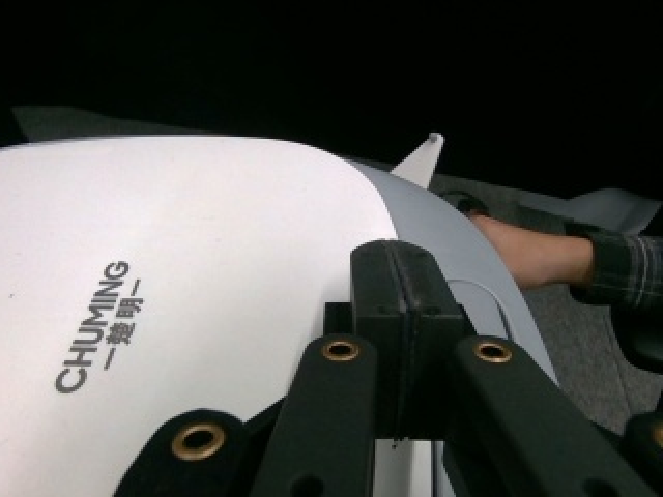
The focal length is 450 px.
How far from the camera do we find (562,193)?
1345 millimetres

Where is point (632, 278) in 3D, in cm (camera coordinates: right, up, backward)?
(25.5, -2.6, -36.9)

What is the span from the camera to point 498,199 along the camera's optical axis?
142.8 cm

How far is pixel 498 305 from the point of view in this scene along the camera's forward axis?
13.3 centimetres

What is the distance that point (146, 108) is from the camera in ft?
5.04

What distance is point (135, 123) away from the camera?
1611 mm

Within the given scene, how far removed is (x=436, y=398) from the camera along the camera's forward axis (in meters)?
0.08

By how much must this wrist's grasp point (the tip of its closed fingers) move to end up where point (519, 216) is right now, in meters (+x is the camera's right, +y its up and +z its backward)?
(0.596, 0.112, -1.325)

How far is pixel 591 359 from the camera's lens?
1.18m

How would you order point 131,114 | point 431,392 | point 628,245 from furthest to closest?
point 131,114 → point 628,245 → point 431,392

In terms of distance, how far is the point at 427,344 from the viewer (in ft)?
0.26

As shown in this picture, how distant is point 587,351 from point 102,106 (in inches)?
67.79

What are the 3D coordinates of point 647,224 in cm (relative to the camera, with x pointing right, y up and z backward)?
(101.2, 7.6, -139.3)

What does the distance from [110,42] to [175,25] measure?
259mm

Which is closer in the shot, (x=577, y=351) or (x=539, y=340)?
(x=539, y=340)

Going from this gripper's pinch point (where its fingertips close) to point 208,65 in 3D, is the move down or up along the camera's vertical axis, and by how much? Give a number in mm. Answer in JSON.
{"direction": "up", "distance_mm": 537}

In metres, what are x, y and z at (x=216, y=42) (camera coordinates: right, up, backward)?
(-0.316, 0.568, -1.247)

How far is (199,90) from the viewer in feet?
4.55

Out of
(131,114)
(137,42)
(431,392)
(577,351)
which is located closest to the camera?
(431,392)

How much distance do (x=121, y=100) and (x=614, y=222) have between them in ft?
5.53

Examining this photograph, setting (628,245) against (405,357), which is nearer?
(405,357)

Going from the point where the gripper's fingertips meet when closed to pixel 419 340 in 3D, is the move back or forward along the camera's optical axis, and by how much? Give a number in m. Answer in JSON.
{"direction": "back", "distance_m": 0.035}

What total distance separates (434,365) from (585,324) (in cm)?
138.9

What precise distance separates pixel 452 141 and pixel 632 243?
36.96 inches

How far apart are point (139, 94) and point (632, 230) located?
1.69 meters

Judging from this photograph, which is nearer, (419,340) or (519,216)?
(419,340)

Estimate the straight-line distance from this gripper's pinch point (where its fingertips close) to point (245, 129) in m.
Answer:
1.42
